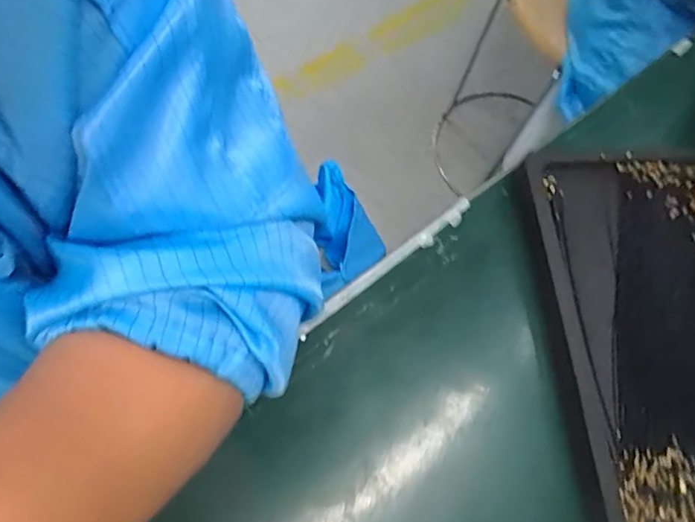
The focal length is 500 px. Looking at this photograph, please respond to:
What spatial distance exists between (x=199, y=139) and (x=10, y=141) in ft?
0.17

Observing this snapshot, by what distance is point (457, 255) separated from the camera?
1.037 feet

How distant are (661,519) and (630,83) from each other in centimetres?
31.5

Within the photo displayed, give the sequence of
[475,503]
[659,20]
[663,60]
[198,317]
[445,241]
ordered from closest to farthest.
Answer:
[198,317], [475,503], [445,241], [663,60], [659,20]

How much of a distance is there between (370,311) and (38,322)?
17.4cm

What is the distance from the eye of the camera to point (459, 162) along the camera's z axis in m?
1.27

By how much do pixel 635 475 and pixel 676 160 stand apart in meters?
0.21

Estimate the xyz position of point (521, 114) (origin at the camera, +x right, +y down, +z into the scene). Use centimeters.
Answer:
(43.8, -36.6, 123.2)

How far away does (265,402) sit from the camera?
10.92 inches

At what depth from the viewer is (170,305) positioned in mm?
160

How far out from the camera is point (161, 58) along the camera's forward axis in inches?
5.72

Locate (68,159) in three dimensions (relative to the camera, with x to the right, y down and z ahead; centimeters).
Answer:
(-8.3, -3.0, 15.1)

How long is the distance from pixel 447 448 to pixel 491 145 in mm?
1068

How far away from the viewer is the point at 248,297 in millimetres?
168

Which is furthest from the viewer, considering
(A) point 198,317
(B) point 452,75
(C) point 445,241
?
(B) point 452,75

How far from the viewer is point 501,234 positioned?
315 mm

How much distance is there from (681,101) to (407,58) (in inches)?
44.67

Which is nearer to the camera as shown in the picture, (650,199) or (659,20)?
(650,199)

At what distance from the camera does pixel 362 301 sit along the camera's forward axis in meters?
0.30

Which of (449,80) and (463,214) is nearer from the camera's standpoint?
(463,214)

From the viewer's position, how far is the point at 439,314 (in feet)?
0.99

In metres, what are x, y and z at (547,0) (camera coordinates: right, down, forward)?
(0.363, -0.471, 0.896)

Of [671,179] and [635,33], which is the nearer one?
[671,179]
